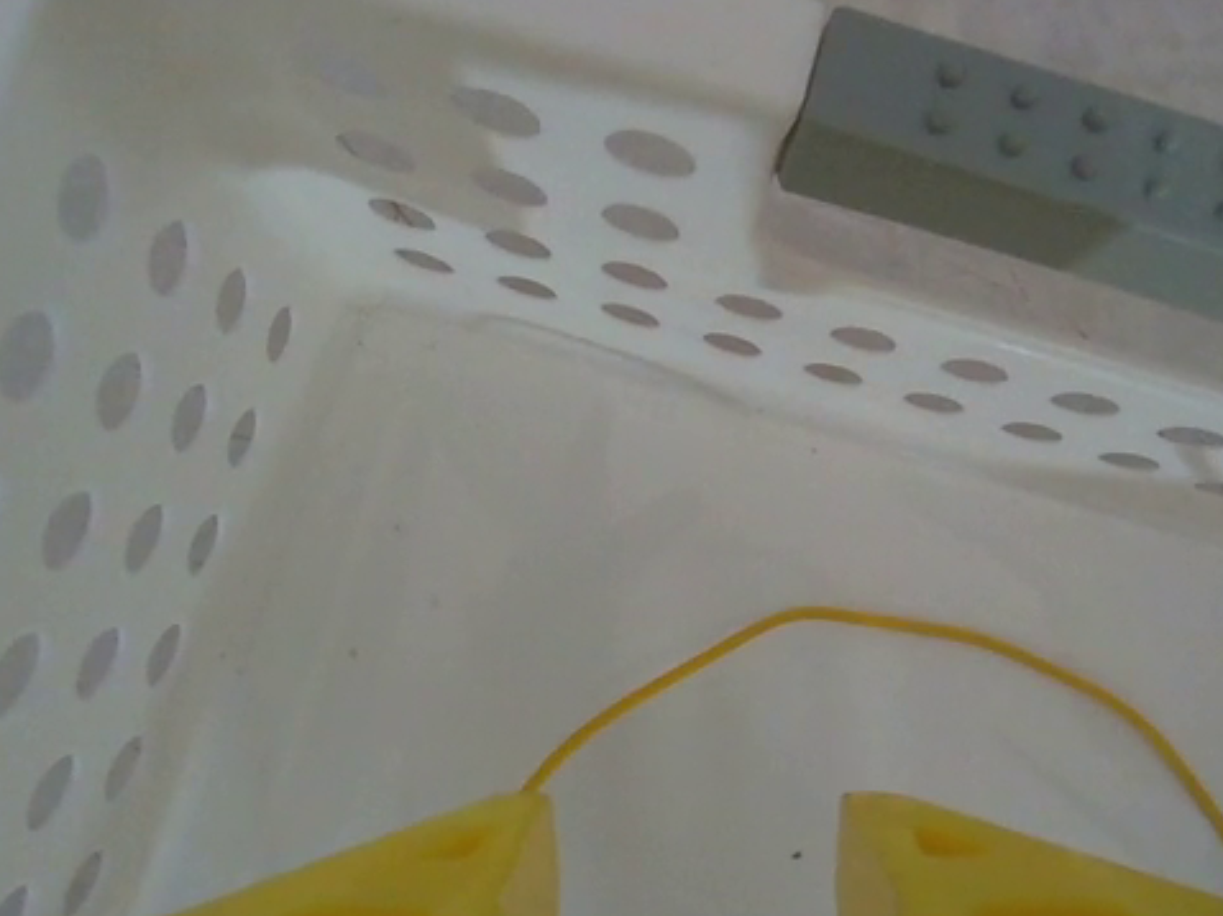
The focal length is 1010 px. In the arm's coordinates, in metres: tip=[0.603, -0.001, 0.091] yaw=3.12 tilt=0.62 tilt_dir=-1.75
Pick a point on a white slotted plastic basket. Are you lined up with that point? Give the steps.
White slotted plastic basket: at (382, 372)
Spot straight below the gripper: (651, 763)
Gap right in the picture ≈ -0.040 m
Gap up in the picture ≈ 0.058 m
Picture right, in the arm's axes = (cos(yaw), sin(yaw)) = (cos(3.12), sin(3.12)) = (-1.000, 0.022)
Picture up, in the arm's axes = (-sin(yaw), cos(yaw)) = (-0.022, -1.000)
Move = gap right · picture right + gap up · picture up = -0.040 · (-1.000, 0.022) + 0.058 · (-0.022, -1.000) = (0.039, -0.059) m
New position = tip + move = (0.603, -0.001) + (0.039, -0.059) = (0.642, -0.060) m
Length of the move = √(0.039² + (-0.059)²) = 0.071 m
Lined up (within 0.02 m)? 0.071 ≥ 0.02, so no
